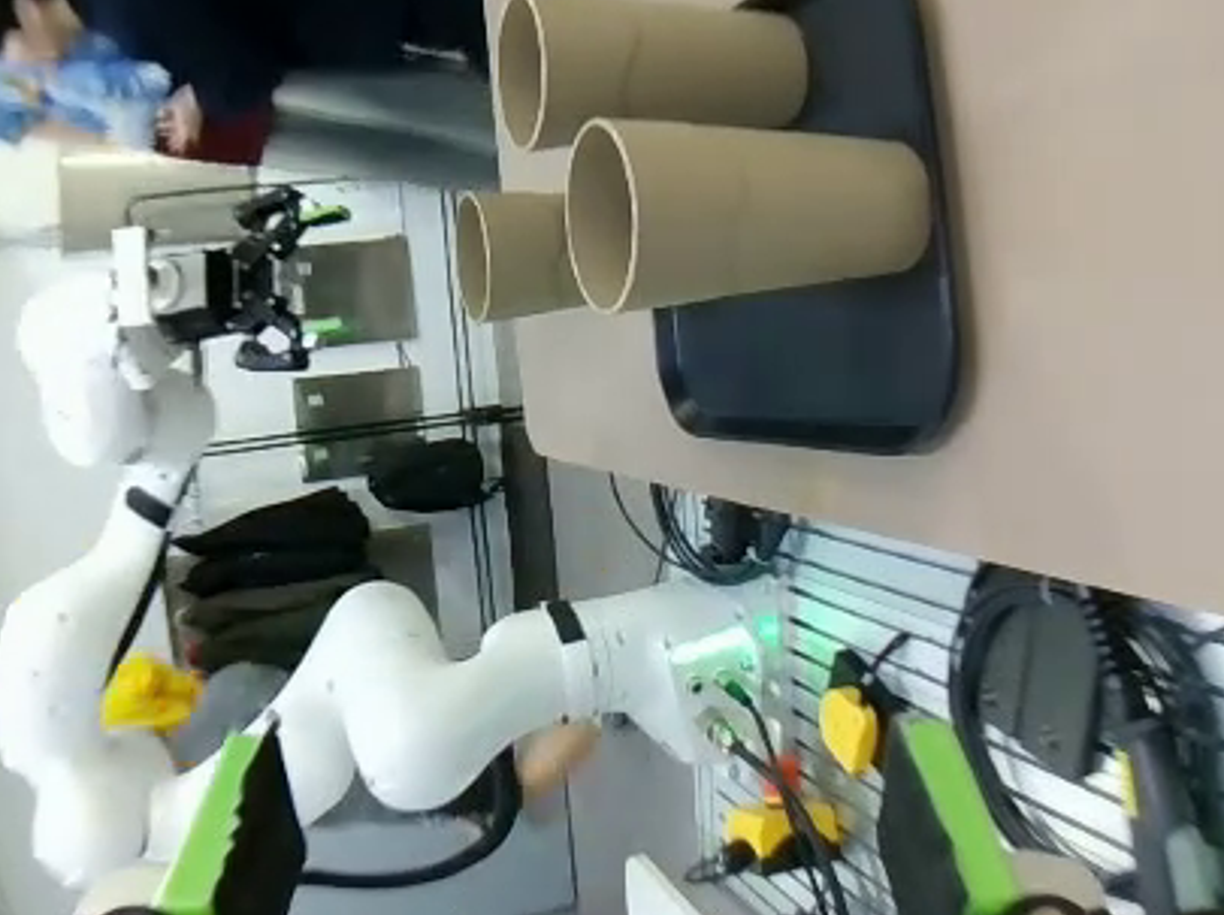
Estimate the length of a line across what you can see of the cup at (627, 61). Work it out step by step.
Actual span ≈ 17.0 cm
Endpoints: (494, 74), (801, 46)
Span in pixels = √((801 − 494)² + (74 − 46)²) = 308 px
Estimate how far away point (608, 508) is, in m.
3.403
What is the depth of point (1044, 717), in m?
0.633
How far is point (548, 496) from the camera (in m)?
4.102
